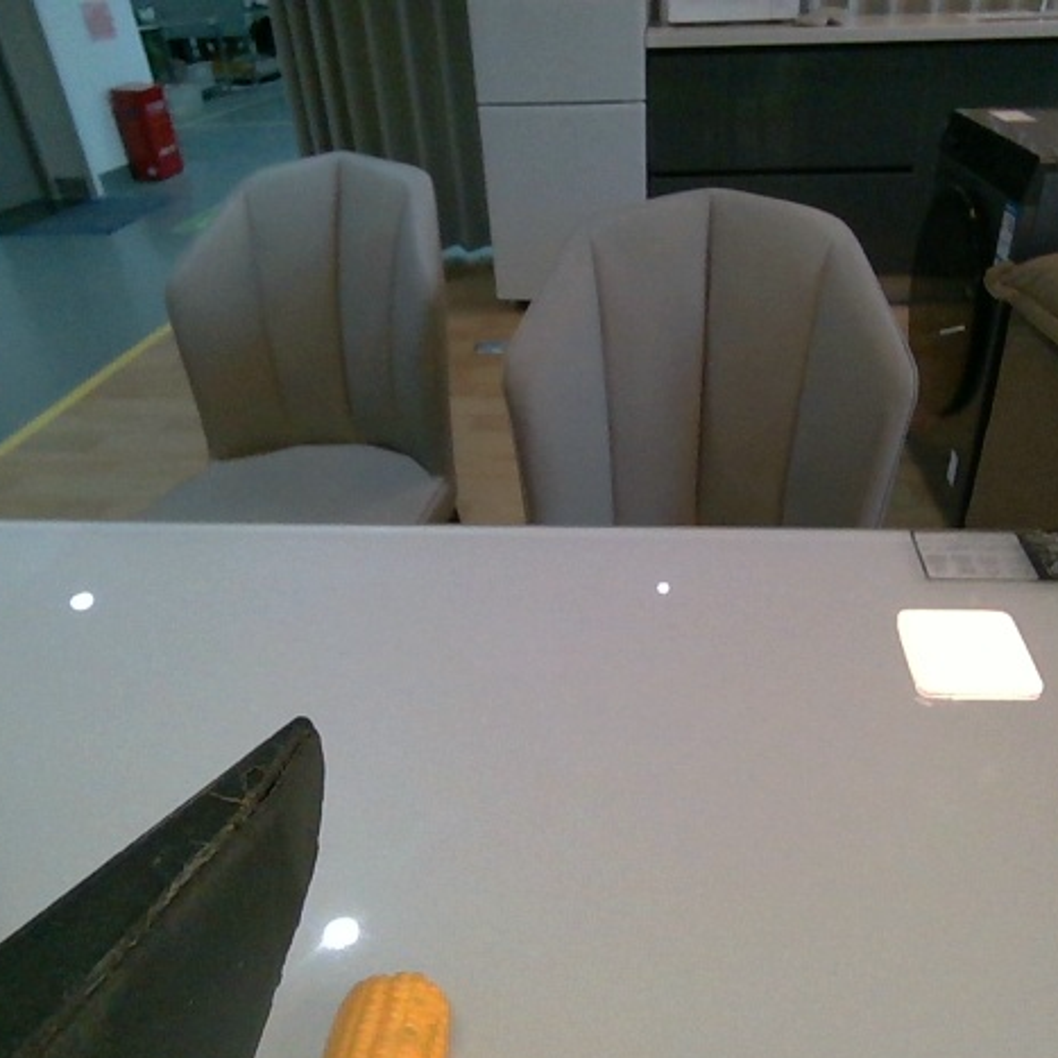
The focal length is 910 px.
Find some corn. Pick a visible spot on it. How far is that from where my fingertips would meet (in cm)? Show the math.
Where the fingertips would meet: pixel (690, 757), depth ≈ 10.0 cm
Corn: pixel (386, 1031), depth ≈ 37.0 cm
Ahead = object depth - fingertip depth = 37.0 - 10.0 = 27.0 cm
Right of the fingertips ≈ -10.4 cm
Down from the fingertips ≈ 17.5 cm
Straight-line distance = √(ahead² + right² + down²) = √(27.0² + (-10.4)² + 17.5²) = 33.8 cm
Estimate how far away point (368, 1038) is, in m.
0.367
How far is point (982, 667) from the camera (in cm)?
65.7
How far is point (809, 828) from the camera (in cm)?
53.5
